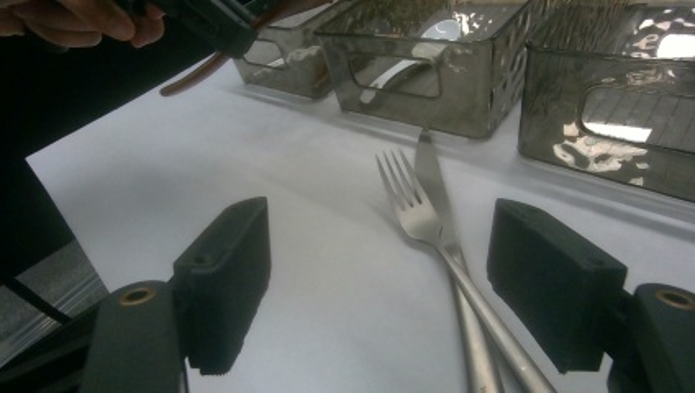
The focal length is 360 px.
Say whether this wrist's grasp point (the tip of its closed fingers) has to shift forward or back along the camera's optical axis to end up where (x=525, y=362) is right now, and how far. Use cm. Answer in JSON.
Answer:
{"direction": "forward", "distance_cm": 4.0}

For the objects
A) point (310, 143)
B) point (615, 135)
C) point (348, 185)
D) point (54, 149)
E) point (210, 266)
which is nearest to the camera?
point (210, 266)

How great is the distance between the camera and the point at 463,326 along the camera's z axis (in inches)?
6.70

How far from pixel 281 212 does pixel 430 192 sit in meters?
0.109

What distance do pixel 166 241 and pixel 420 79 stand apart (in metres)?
0.229

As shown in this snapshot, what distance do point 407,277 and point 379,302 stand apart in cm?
2.1

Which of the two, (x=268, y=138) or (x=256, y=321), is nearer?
(x=256, y=321)

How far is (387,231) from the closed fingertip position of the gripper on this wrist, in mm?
118

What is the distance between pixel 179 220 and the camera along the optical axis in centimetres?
29.0

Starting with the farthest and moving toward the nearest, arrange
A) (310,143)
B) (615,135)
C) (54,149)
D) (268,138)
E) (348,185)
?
(54,149) → (268,138) → (310,143) → (348,185) → (615,135)

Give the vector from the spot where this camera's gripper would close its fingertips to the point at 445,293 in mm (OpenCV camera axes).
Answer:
(43, 45, 76)

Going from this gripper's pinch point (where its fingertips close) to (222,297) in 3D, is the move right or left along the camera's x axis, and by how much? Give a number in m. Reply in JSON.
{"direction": "left", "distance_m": 0.033}

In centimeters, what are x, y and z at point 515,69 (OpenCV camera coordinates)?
(12.2, -9.2, 25.6)

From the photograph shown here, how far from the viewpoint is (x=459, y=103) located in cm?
25.1

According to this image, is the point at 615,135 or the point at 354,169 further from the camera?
the point at 354,169

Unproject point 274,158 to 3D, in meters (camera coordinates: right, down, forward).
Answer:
(-0.065, -0.035, 0.320)

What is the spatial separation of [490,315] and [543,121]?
0.396 ft

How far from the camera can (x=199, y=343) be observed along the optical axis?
7.0 cm

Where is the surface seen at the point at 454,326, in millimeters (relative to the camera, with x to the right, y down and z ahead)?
(53, 64, 175)

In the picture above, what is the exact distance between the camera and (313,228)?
0.807ft

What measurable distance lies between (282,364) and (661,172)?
222 millimetres

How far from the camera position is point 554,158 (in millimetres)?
223

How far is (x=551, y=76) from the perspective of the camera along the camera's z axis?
0.625ft

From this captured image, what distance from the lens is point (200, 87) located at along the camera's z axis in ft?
1.584

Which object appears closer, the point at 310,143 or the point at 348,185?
the point at 348,185

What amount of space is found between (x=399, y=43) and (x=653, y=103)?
0.149m

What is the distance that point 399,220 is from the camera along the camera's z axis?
8.79 inches
